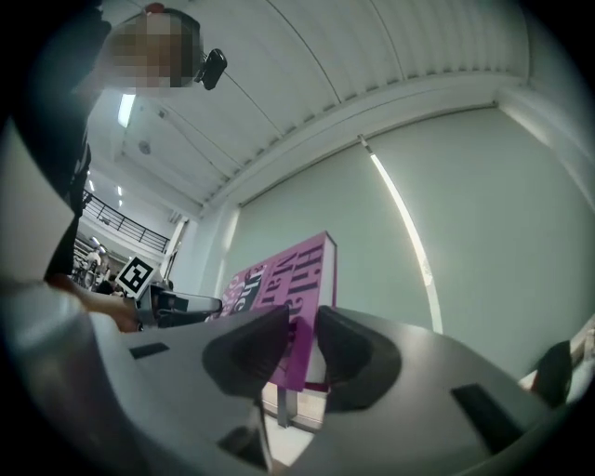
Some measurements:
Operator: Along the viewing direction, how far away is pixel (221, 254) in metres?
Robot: 1.44 m.
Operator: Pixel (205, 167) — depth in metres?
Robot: 1.59 m.
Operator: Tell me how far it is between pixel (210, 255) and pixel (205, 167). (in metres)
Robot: 1.21 m.
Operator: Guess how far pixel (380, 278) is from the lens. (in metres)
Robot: 0.59 m.
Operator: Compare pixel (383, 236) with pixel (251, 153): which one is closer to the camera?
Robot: Pixel (383, 236).
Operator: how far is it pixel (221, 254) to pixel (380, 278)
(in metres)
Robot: 1.52 m.
